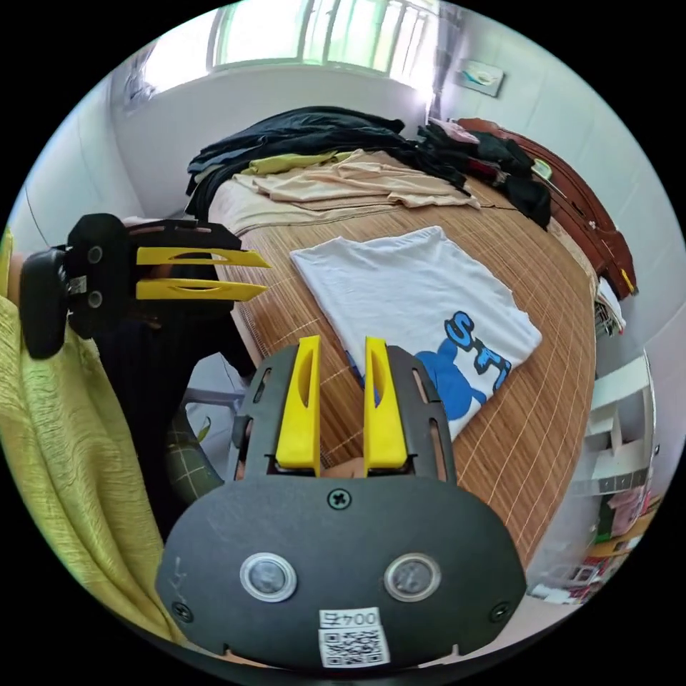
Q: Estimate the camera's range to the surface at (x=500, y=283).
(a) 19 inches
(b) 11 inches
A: (a)
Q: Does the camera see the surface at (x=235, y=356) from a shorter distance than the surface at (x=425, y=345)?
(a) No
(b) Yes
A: (a)
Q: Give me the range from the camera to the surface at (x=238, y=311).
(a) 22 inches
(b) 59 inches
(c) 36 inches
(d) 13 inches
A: (d)
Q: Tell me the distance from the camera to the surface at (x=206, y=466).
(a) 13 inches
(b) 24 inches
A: (a)
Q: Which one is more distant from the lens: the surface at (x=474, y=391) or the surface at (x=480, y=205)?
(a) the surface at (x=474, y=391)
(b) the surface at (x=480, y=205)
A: (b)
